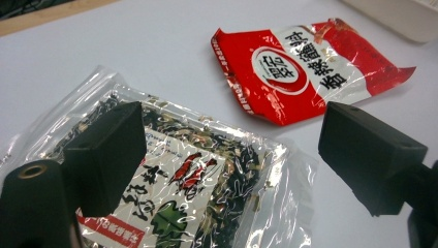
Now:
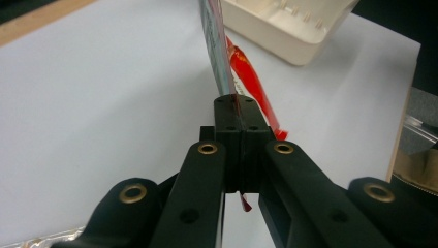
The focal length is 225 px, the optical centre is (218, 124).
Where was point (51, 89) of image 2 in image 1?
[191, 23]
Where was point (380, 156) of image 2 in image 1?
out of view
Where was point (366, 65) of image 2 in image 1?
out of view
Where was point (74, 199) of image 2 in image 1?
[205, 98]
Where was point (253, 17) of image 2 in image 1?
out of view
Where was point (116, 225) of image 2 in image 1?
on the gripper
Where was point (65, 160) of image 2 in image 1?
[199, 71]
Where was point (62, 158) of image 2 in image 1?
[197, 69]
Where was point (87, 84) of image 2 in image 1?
[218, 24]
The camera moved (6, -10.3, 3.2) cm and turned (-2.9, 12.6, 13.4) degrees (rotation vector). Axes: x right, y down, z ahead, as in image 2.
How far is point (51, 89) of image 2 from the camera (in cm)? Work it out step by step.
Match in image 1: (191, 23)
Lens distortion: small
With the camera's turn undone = (191, 23) rotated by (2.9, -12.6, -13.4) degrees = (111, 18)
Parallax in y = 18 - 89 = -71 px
Pixels from centre = 18 - 124 = -106 px
Depth = (focal length * move down - pixels from centre * move ahead) / parallax = (225 * (-10.3) - (-106) * 3.2) / (-71) = (-2317.5 - (-339.2)) / (-71) = -1978.3 / (-71) = 27.9 cm
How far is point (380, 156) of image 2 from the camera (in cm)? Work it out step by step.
Match in image 1: out of view, so can't triangulate
Depth by eye: about 27.9 cm
